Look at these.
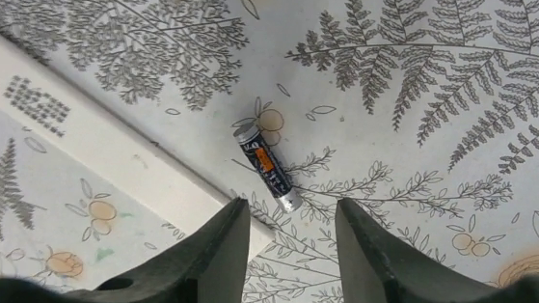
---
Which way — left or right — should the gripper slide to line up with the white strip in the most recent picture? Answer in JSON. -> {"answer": "left"}
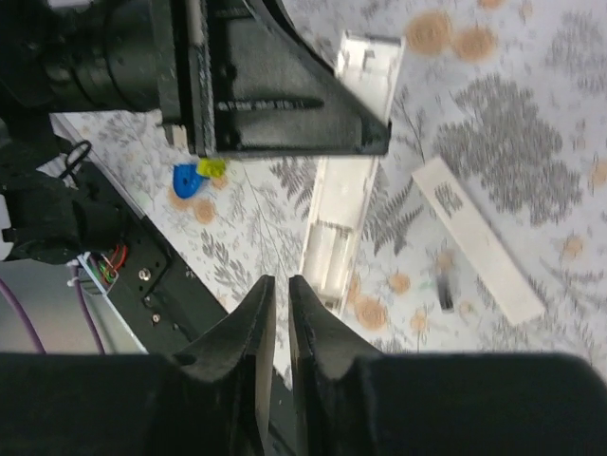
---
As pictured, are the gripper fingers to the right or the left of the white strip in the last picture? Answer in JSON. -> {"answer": "left"}
